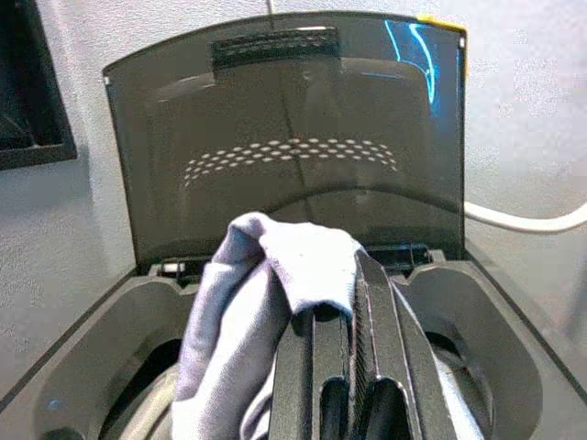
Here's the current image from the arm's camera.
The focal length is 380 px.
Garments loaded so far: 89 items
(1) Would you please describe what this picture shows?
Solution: A dark gripper holds a pale fabric item over a grey machine with an open, see-through dark lid, in front of a light wall.
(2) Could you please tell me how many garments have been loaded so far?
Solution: So far, 89 items have been loaded.
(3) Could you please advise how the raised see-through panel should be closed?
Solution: Lower it gently, keeping the opening clear
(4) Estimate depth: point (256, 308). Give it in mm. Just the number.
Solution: 94
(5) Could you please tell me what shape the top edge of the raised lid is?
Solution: Gently curved, like an arch
